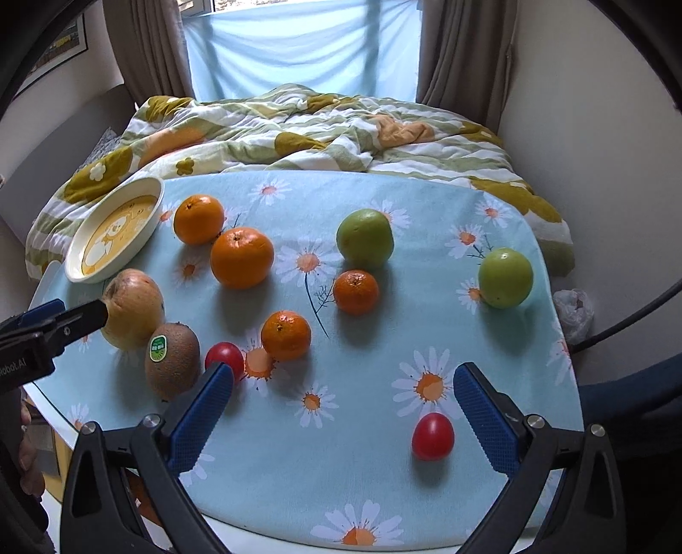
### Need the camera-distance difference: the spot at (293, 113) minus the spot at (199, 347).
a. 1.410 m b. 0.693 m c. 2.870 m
b

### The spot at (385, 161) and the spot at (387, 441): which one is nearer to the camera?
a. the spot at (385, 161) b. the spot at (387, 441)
b

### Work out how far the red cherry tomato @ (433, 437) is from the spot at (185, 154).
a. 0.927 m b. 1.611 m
a

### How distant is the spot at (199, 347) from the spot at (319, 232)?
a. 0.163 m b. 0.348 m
a

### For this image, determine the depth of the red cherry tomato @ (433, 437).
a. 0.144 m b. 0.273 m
a

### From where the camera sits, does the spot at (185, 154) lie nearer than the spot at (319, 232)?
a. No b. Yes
a

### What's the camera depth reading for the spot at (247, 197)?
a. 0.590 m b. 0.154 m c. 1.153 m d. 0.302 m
d

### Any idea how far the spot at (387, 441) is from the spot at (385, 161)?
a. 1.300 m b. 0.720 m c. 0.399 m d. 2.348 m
b

